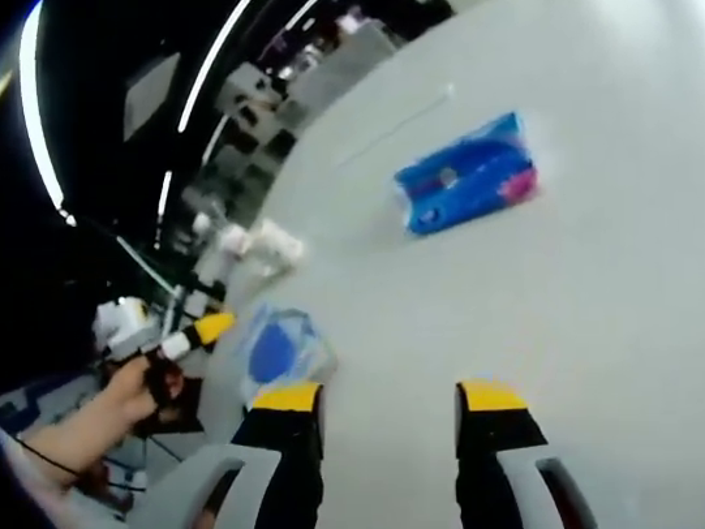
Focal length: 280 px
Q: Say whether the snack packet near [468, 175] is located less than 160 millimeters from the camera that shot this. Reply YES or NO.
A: NO
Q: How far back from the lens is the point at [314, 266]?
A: roughly 384 millimeters
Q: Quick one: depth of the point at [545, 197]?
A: roughly 161 millimeters
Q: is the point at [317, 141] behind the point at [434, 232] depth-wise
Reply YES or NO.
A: YES
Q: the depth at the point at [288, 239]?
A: roughly 439 millimeters
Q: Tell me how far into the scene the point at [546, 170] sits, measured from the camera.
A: roughly 167 millimeters
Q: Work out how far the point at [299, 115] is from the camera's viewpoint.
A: roughly 2593 millimeters
